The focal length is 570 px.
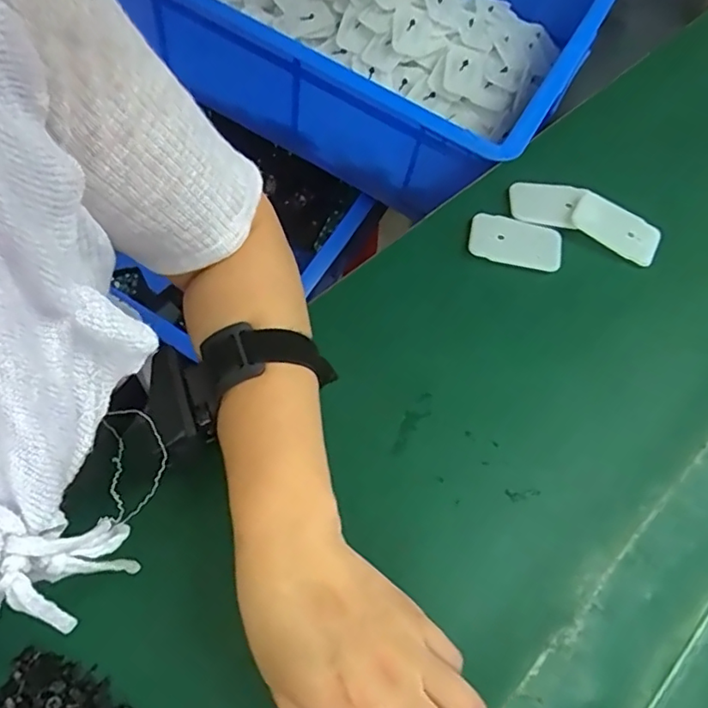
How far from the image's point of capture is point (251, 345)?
12.07 inches

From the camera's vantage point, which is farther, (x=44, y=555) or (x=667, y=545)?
(x=667, y=545)

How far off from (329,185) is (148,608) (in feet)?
1.739

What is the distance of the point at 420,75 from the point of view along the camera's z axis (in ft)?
2.041

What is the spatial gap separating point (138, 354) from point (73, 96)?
10.4 cm

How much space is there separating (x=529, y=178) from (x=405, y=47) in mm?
258

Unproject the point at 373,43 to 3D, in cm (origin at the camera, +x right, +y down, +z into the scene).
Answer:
(2.2, -34.7, 61.9)

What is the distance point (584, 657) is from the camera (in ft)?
1.039

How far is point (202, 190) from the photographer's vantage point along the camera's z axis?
281 mm

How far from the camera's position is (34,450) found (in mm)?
199

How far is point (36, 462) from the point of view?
0.201m

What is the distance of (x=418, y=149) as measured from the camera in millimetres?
540

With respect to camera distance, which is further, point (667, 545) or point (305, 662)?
point (667, 545)

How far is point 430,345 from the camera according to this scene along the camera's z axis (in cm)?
40.0

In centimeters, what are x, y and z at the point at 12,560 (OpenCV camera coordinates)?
(-12.2, 7.4, 20.0)

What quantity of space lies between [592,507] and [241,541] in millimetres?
212

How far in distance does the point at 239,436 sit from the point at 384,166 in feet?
1.271

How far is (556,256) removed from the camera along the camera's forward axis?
43.7cm

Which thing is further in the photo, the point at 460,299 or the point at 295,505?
the point at 460,299

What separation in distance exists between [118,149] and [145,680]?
26.3 cm

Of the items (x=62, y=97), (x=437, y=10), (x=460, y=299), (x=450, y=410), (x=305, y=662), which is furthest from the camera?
(x=437, y=10)

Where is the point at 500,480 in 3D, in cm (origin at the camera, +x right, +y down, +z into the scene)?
(8.9, 7.6, 36.1)

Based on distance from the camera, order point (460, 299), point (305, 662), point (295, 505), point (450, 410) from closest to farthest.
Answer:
point (305, 662)
point (295, 505)
point (450, 410)
point (460, 299)
